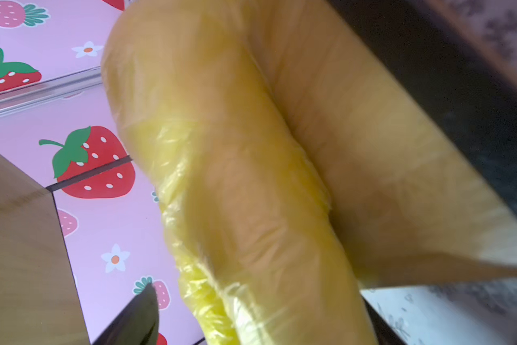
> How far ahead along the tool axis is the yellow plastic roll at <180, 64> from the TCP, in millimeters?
21
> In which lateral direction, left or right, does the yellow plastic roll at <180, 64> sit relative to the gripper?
left
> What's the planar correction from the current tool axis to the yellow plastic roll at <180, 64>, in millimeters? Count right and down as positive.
[-20, -74]
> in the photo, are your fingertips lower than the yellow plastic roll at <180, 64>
yes
